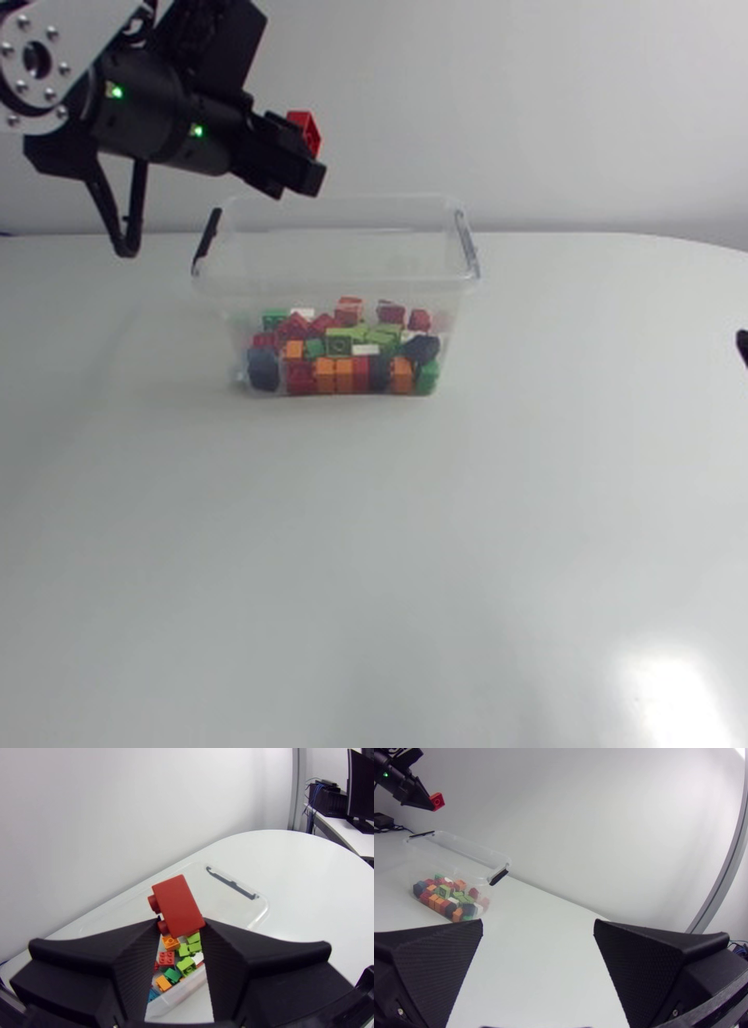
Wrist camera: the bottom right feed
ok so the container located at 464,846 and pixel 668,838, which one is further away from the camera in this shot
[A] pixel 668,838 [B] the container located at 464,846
[A]
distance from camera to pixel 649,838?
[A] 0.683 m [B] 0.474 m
[A]
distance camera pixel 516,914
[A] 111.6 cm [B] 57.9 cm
[B]
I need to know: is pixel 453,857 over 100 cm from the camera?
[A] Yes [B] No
[B]
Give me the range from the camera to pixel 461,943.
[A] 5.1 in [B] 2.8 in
[B]
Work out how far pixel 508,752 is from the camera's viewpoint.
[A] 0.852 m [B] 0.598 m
[B]
